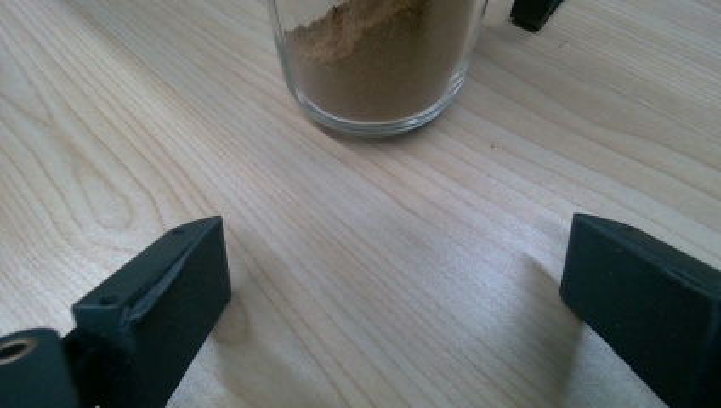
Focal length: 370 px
Let me know the depth of the spot at <254, 352>. No need to be exact. 116 mm
Which is farther from the spot the photo was taken from, the spot at <497, 249> or the spot at <235, 124>? the spot at <235, 124>
Estimate the real-world distance between the spot at <235, 124> and the spot at <669, 349>. No need to be exact. 157 mm
how far is the spot at <393, 58> from the spot at <89, 72> in real life
No need to be exact. 151 mm
